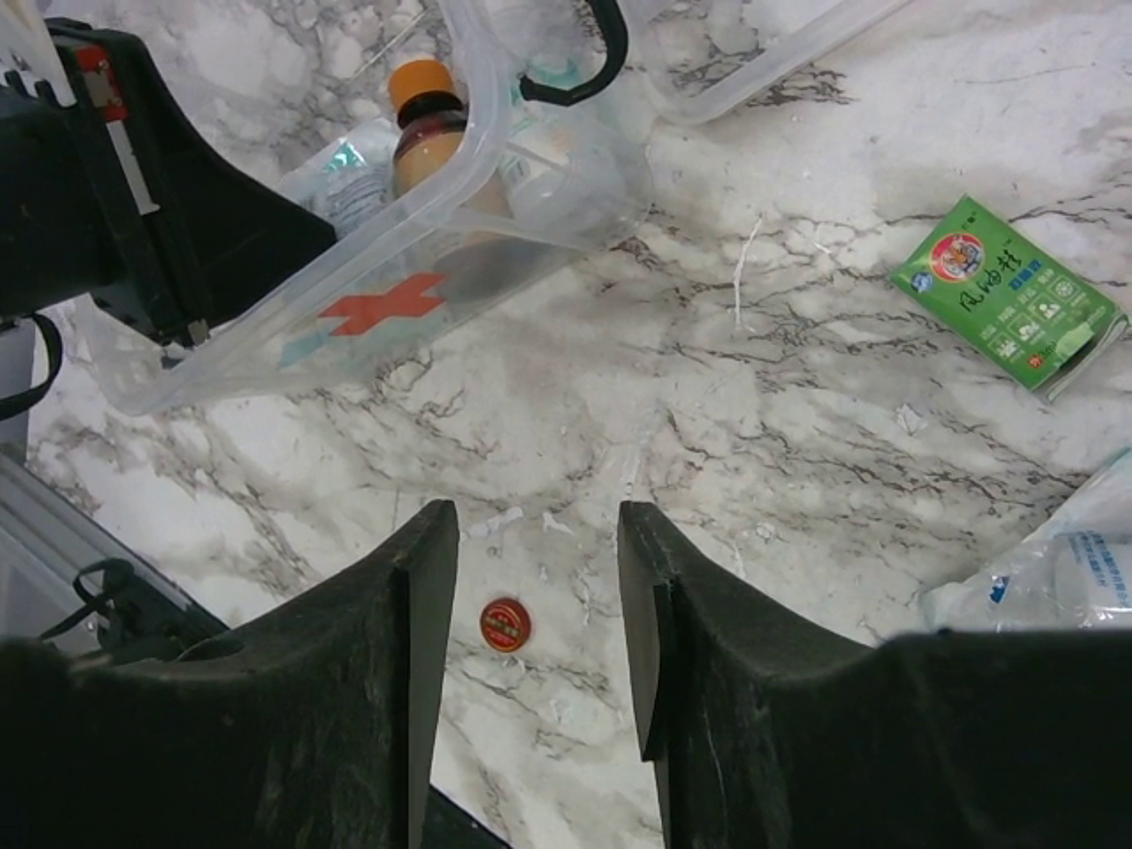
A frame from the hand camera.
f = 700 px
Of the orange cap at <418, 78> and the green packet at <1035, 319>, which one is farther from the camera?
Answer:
The farther one is the orange cap.
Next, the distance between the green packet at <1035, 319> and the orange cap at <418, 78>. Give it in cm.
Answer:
Straight line: 25.1 centimetres.
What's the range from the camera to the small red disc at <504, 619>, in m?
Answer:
It's 0.337 metres away.
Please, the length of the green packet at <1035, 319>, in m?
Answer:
I make the green packet at <1035, 319> about 0.060 metres.
